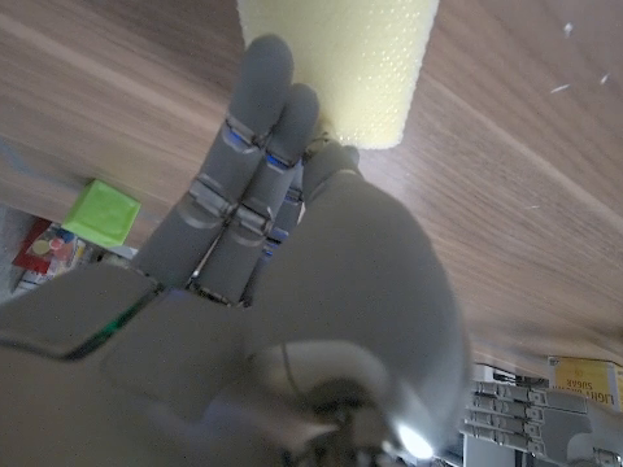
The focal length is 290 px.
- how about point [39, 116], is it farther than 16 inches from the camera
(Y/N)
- N
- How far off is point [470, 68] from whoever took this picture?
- The camera is 5.1 inches from point [470, 68].
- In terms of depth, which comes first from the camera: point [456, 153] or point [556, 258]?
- I'd say point [456, 153].
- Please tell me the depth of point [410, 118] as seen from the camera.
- Maybe 6.2 inches.
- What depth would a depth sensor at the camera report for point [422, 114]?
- Roughly 6.1 inches.
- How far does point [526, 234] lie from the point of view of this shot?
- Close to 9.0 inches.
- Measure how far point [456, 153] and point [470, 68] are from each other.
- approx 2.1 inches
